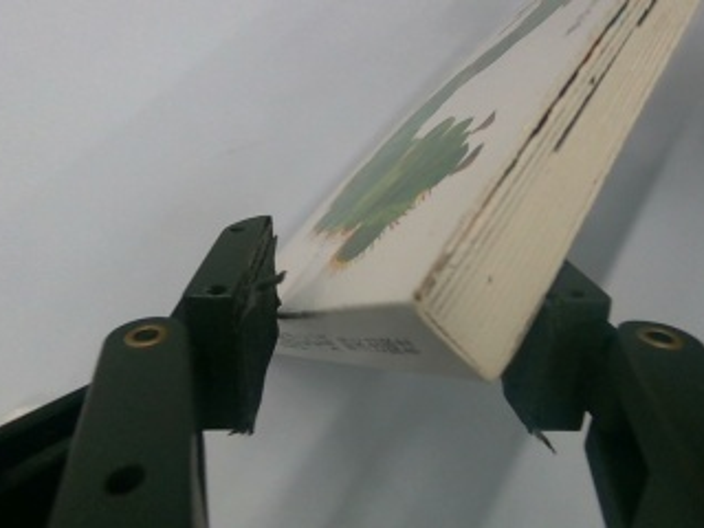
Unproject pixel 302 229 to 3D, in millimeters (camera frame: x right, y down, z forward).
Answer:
(-20, -14, 196)

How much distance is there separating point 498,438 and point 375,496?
45mm

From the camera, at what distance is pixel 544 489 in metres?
0.154

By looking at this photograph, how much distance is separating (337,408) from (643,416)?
0.116 meters

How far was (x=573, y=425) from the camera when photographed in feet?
0.264

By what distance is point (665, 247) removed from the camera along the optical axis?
196mm

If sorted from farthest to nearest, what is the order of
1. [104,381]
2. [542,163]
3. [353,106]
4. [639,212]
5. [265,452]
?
[353,106]
[639,212]
[265,452]
[542,163]
[104,381]

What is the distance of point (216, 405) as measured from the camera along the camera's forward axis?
80mm

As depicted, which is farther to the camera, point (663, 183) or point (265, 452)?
point (663, 183)

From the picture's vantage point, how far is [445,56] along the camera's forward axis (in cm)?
24.6

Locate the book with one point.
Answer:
(496, 166)

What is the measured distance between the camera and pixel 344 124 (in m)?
0.224

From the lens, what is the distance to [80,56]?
0.244m

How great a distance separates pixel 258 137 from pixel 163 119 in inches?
1.87

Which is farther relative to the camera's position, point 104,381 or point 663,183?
point 663,183

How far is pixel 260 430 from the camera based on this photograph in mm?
161

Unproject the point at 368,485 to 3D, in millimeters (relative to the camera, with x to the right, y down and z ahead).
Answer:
(5, 72, 154)
